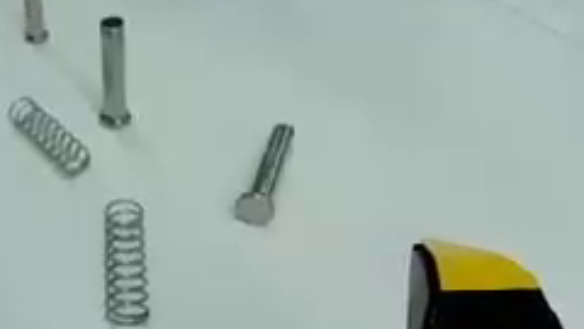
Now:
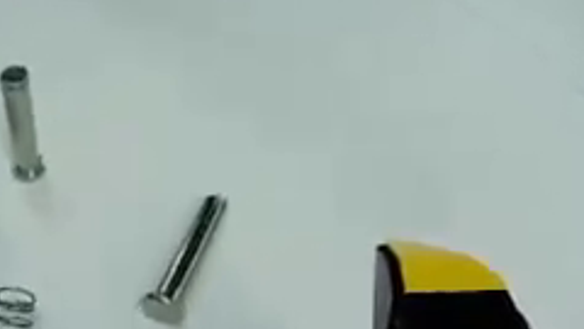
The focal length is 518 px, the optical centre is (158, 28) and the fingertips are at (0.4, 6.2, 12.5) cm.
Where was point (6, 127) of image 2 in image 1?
[96, 82]
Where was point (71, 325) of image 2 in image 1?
[176, 229]
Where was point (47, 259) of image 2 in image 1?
[145, 182]
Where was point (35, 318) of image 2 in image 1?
[144, 226]
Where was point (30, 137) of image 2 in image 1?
[120, 88]
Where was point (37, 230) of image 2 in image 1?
[132, 162]
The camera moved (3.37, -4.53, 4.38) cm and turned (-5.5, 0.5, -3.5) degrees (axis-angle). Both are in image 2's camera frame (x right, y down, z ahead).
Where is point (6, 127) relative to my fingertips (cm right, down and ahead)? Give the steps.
In image 1: (96, 82)
Lens distortion: small
Without the rotation = (96, 82) rotated by (5.5, -0.5, 3.5) degrees = (90, 28)
Disparity in y = 28 - 127 = -99 px
Pixels from centre = 28 - 28 = 0 px
Depth = (focal length × move down - pixels from centre × move ahead) / disparity = (518 × (-4.53) - 0 × 4.38) / (-99) = (-2346.54 - 0) / (-99) = -2346.54 / (-99) = 23.7 cm
Right of the camera ≈ -7.3 cm
Down from the camera ≈ 4.7 cm
From the fingertips = (right, down, depth) - fingertips = (-7.3, 4.7, 23.7) - (0.4, 6.2, 12.5) = (-7.7, -1.5, 11.2) cm
If I closed now, would that point be between the fingertips? no
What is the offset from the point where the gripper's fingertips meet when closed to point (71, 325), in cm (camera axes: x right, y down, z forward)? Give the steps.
In image 1: (176, 229)
Lens distortion: too large to triangulate
Depth by eye ≈ 16.7 cm
Right of the camera ≈ -3.2 cm
Down from the camera ≈ 11.0 cm
From the fingertips = (right, down, depth) - fingertips = (-3.2, 11.0, 16.7) - (0.4, 6.2, 12.5) = (-3.6, 4.8, 4.2) cm
If I closed now, would that point be between the fingertips? no
